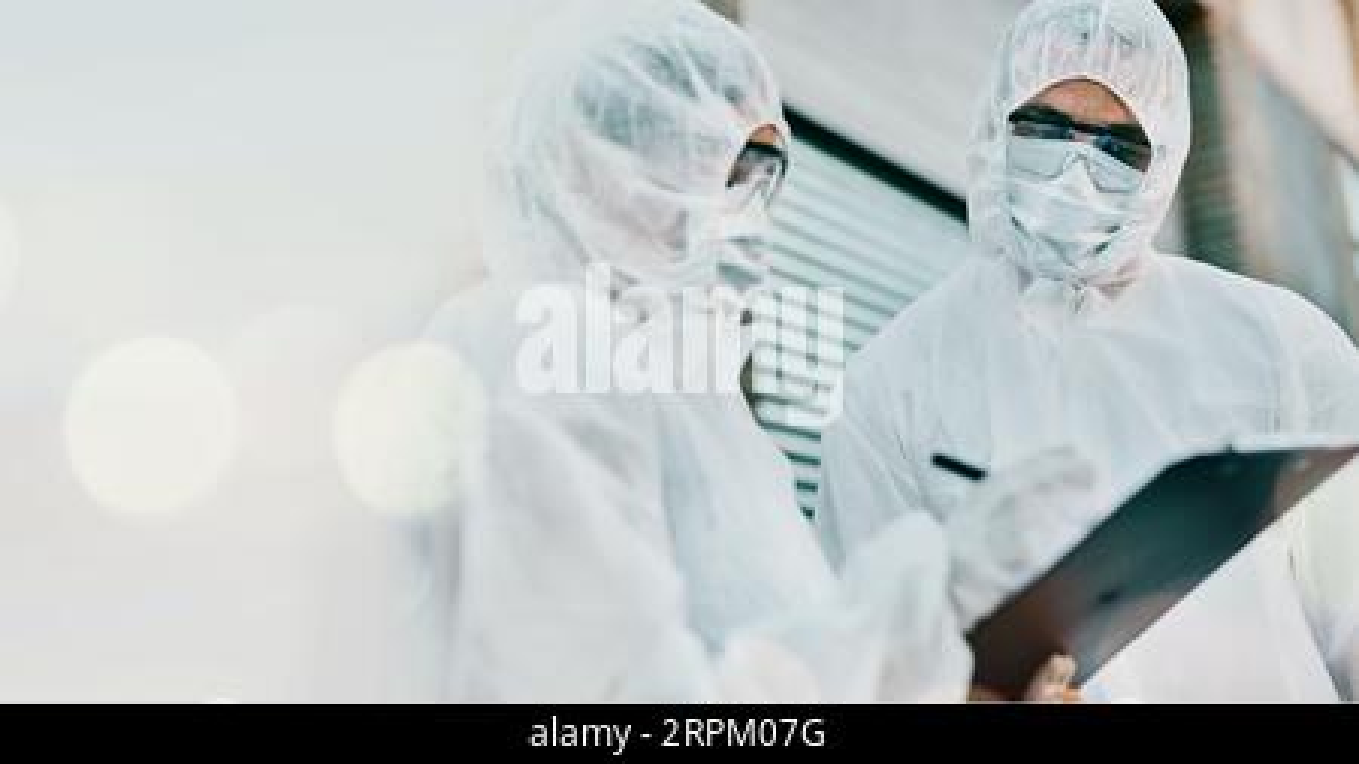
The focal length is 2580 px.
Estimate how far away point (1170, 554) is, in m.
2.050
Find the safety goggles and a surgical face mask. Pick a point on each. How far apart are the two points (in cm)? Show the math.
Safety goggles: at (1088, 134), depth ≈ 236.2 cm
Surgical face mask: at (1070, 206), depth ≈ 234.1 cm
Offset across the image ≈ 7.1 cm
Depth offset = 236.2 - 234.1 = 2.1 cm
Total distance = sqrt(offset across the image^2 + depth offset^2) = sqrt(7.1^2 + 2.1^2) = 7.4 cm
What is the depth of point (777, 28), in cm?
244.8
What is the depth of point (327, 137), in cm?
221.4
